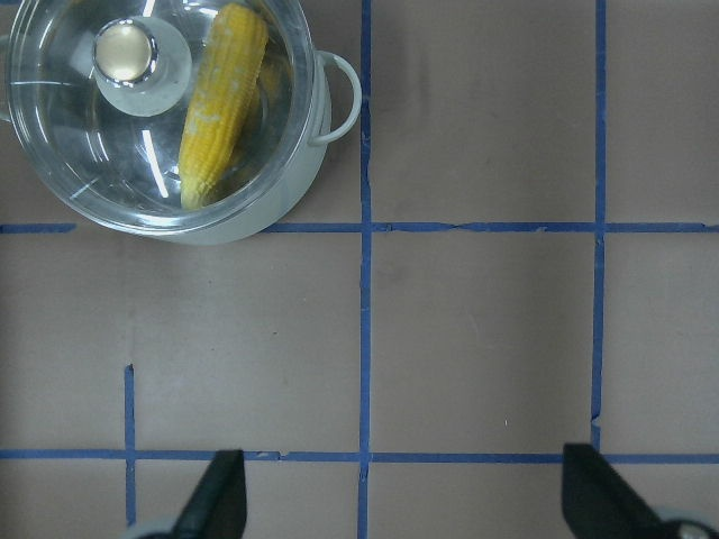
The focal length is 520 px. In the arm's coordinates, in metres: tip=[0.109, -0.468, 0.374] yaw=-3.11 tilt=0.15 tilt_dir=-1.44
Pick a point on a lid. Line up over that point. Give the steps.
Lid: at (69, 157)
Where the gripper would land: (381, 338)
Offset right in the picture: about -0.250 m
Offset up in the picture: about 0.164 m
Picture right, in the arm's axes = (cos(yaw), sin(yaw)) = (cos(-3.11), sin(-3.11)) = (-1.000, -0.032)
Picture up, in the arm's axes = (-sin(yaw), cos(yaw)) = (0.032, -1.000)
Move = offset right * picture right + offset up * picture up = -0.250 * (-1.000, -0.032) + 0.164 * (0.032, -1.000) = (0.255, -0.156) m
New position = tip + move = (0.109, -0.468) + (0.255, -0.156) = (0.364, -0.624) m
Distance to move = sqrt(0.255^2 + (-0.156)^2) = 0.299 m
Lined up before the move (within 0.02 m)? 0.299 >= 0.02, so no
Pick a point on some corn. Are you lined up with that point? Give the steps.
Corn: at (226, 101)
Where the gripper would land: (381, 338)
Offset right in the picture: about -0.124 m
Offset up in the picture: about 0.210 m
Picture right, in the arm's axes = (cos(yaw), sin(yaw)) = (cos(-3.11), sin(-3.11)) = (-1.000, -0.032)
Picture up, in the arm's axes = (-sin(yaw), cos(yaw)) = (0.032, -1.000)
Move = offset right * picture right + offset up * picture up = -0.124 * (-1.000, -0.032) + 0.210 * (0.032, -1.000) = (0.131, -0.206) m
New position = tip + move = (0.109, -0.468) + (0.131, -0.206) = (0.240, -0.674) m
Distance to move = sqrt(0.131^2 + (-0.206)^2) = 0.244 m
Lined up (within 0.02 m)? 0.244 >= 0.02, so no
